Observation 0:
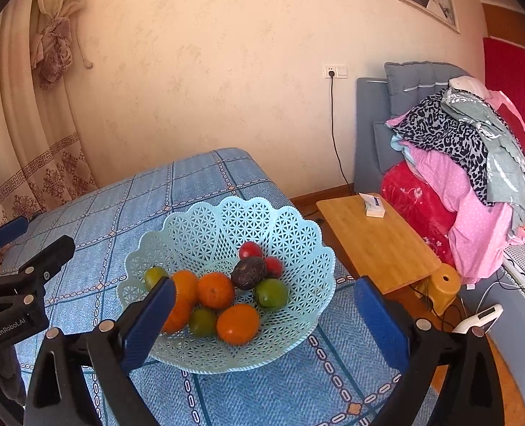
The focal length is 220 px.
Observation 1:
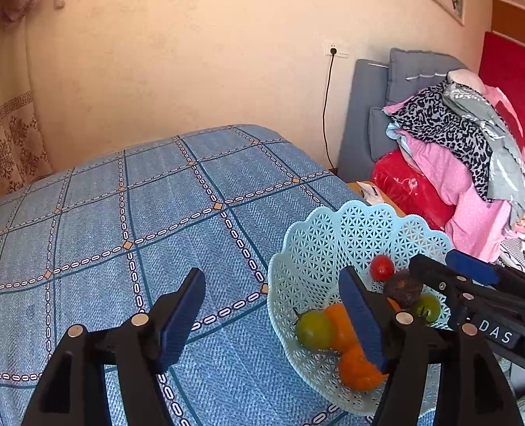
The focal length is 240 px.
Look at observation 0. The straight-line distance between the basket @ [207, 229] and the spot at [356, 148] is 147 centimetres.
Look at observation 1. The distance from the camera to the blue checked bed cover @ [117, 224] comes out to 28 centimetres.
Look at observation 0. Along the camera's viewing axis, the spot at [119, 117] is 94 centimetres out.
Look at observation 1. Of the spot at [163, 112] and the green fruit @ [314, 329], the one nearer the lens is the green fruit @ [314, 329].
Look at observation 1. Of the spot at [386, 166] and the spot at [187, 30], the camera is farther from the spot at [386, 166].
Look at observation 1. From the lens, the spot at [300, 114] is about 129 centimetres away.
